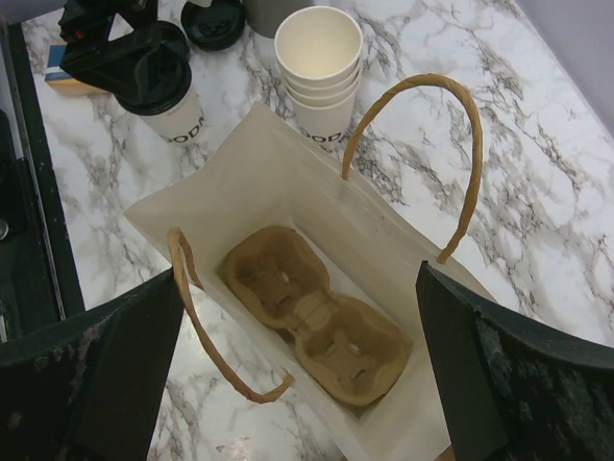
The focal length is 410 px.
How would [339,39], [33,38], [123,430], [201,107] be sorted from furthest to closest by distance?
1. [33,38]
2. [201,107]
3. [339,39]
4. [123,430]

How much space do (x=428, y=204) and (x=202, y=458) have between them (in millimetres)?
397

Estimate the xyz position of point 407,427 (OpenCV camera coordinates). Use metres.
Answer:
(0.055, 0.108, 0.223)

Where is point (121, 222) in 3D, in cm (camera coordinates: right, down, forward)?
(-24.3, -1.0, 54.0)

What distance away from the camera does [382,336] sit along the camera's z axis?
436 millimetres

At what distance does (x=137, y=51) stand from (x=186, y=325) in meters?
0.305

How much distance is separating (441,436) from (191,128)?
46.9 cm

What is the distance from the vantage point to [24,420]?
2.71 inches

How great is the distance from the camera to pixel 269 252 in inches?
18.68

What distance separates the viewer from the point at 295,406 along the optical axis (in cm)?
46.2

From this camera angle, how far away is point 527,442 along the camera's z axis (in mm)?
74

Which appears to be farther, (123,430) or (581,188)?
(581,188)

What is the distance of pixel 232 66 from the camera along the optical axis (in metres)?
0.596

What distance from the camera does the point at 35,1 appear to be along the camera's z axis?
665mm

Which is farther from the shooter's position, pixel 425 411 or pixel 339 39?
pixel 339 39

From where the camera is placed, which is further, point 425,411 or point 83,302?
point 83,302

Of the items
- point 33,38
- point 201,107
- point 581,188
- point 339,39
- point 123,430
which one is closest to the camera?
point 123,430

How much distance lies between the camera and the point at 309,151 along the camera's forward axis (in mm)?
266

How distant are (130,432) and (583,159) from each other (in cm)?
59.6

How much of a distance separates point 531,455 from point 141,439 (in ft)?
0.319

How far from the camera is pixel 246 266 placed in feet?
1.502

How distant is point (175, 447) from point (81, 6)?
1.485ft

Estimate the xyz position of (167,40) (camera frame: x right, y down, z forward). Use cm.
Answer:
(-21.0, -28.7, 61.4)
